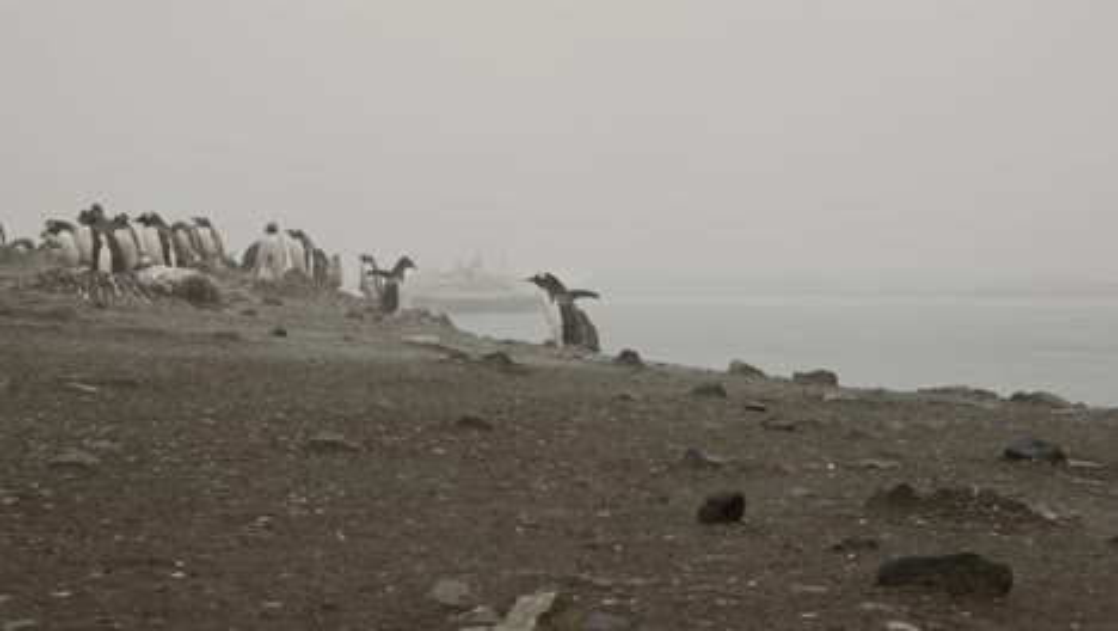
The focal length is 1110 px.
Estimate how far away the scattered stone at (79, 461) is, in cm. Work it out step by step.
Endpoints: (50, 460), (102, 462)
Actual size ≈ 28.9 cm
Size in pixels = √((102 − 50)² + (462 − 460)²) = 52 px
Depth = focal length × actual size / size in pixels = 1110 × 28.9 / 52 = 616.9 cm
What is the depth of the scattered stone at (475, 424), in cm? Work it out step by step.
Endpoints: (454, 421), (493, 427)
Actual size ≈ 28.4 cm
Size in pixels = √((493 − 454)² + (427 − 421)²) = 39 px
Depth = focal length × actual size / size in pixels = 1110 × 28.4 / 39 = 808.3 cm
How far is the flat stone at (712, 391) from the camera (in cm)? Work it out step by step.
Endpoints: (691, 390), (727, 390)
Actual size ≈ 36.1 cm
Size in pixels = 727 − 691 = 36 px
Depth = focal length × actual size / size in pixels = 1110 × 36.1 / 36 = 1113.1 cm
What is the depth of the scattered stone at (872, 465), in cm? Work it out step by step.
Endpoints: (850, 463), (901, 465)
Actual size ≈ 35.5 cm
Size in pixels = √((901 − 850)² + (465 − 463)²) = 51 px
Depth = focal length × actual size / size in pixels = 1110 × 35.5 / 51 = 772.6 cm
